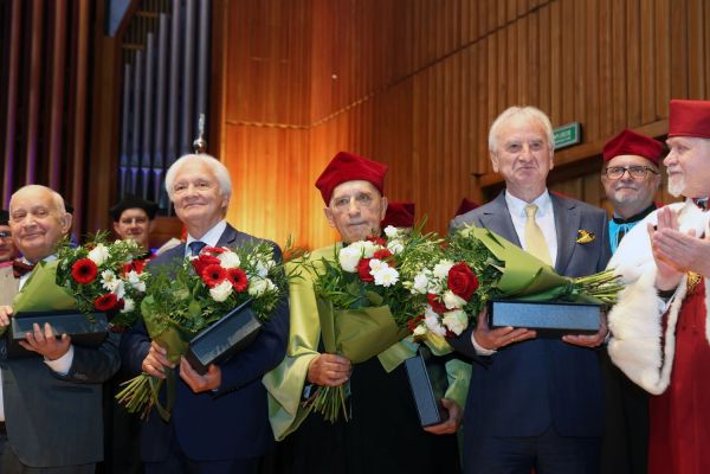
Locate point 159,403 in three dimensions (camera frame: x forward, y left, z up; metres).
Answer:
(3.18, 0.63, -0.54)

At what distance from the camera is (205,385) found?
3043 mm

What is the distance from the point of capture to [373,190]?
3826 millimetres

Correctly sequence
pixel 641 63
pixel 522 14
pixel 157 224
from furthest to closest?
pixel 157 224
pixel 522 14
pixel 641 63

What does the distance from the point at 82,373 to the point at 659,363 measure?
1.93 metres

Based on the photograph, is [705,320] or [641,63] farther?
[641,63]

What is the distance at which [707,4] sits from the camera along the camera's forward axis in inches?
208

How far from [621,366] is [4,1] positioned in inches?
326

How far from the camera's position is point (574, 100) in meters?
6.28

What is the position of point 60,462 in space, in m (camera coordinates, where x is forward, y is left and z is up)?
(3.47, 1.03, -0.79)

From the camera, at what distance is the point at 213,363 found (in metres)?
2.95

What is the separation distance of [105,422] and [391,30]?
5.14 meters

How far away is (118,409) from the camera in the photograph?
4930 mm

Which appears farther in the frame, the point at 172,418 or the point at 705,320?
the point at 172,418

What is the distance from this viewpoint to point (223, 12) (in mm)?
9922

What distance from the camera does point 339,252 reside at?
3.29 metres

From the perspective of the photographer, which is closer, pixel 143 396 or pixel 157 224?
pixel 143 396

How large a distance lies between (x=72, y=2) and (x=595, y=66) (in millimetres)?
5596

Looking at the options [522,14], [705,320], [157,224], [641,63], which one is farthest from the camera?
[157,224]

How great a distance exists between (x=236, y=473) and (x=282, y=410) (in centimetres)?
28

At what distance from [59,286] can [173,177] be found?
1.96 feet

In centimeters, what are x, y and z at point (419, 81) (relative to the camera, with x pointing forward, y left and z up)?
(834, -55, 132)

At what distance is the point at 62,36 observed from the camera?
934cm
